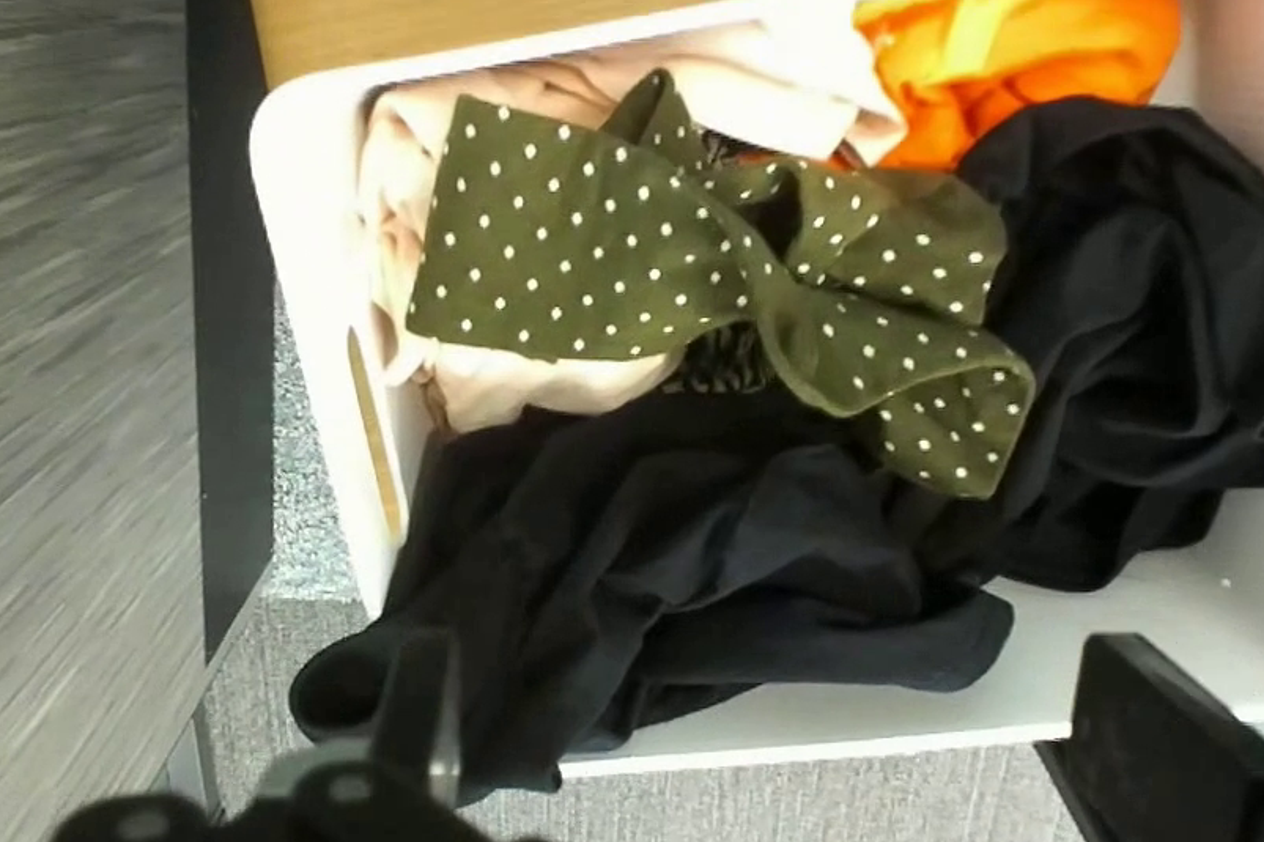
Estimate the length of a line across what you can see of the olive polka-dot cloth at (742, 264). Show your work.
Real span ≈ 21.3 cm
Opposite edges: (438, 172), (1000, 342)
Apparent span = √((1000 − 438)² + (342 − 172)²) = 587 px
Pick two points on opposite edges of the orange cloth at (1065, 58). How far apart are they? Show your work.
Real span ≈ 11.6 cm
Opposite edges: (884, 89), (1177, 40)
Apparent span = √((1177 − 884)² + (89 − 40)²) = 297 px
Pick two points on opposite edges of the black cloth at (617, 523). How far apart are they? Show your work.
Real span ≈ 14.0 cm
Opposite edges: (591, 417), (665, 720)
Apparent span = √((665 − 591)² + (720 − 417)²) = 312 px
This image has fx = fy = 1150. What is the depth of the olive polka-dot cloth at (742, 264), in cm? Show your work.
Distance = focal length × real span ÷ apparent span = 1150 × 21.3 ÷ 587 = 41.7 cm
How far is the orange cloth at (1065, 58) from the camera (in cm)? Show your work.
Distance = focal length × real span ÷ apparent span = 1150 × 11.6 ÷ 297 = 44.9 cm
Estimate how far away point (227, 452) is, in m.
1.184
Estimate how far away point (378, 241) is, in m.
0.448
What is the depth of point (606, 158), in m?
0.386
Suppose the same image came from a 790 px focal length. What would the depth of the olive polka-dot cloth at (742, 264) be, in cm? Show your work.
Distance = focal length × real span ÷ apparent span = 790 × 21.3 ÷ 587 = 28.7 cm
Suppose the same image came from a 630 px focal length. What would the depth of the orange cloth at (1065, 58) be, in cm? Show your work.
Distance = focal length × real span ÷ apparent span = 630 × 11.6 ÷ 297 = 24.6 cm
